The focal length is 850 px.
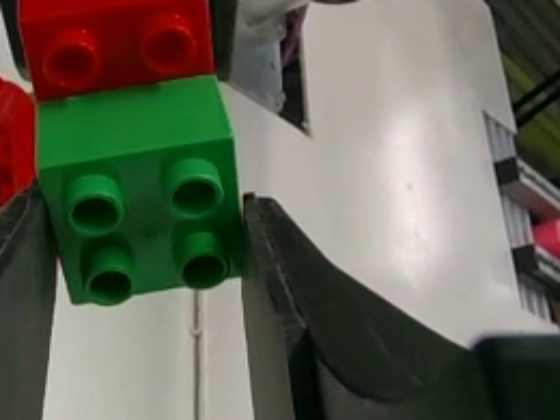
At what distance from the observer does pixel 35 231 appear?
0.413 feet

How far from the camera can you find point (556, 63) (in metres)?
4.336

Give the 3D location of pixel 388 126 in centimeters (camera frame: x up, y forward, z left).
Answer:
(7.9, 79.9, -10.0)

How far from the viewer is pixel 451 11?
1.050 metres

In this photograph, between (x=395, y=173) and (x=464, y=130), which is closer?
(x=395, y=173)

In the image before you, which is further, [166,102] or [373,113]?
[373,113]

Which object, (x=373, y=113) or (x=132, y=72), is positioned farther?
(x=373, y=113)

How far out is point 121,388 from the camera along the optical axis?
0.443m

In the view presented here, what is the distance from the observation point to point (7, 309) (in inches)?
4.10

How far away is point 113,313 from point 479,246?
1.701 ft

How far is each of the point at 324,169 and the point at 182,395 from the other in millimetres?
253

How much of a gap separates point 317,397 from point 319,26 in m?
0.694

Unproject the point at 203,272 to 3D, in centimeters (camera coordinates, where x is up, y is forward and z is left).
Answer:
(-1.1, 14.7, 1.3)

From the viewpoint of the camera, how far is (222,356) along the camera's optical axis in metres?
0.512

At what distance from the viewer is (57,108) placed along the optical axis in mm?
139

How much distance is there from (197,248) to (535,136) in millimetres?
3682

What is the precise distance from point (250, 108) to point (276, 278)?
1.683 feet

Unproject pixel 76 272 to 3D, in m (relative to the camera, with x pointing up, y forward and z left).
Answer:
(-0.011, 0.142, 0.035)

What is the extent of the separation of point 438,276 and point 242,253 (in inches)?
25.86

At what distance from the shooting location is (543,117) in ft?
12.509

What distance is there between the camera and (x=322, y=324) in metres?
0.091

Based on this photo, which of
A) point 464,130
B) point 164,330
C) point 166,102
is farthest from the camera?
point 464,130

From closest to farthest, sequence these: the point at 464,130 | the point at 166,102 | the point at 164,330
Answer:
the point at 166,102 < the point at 164,330 < the point at 464,130
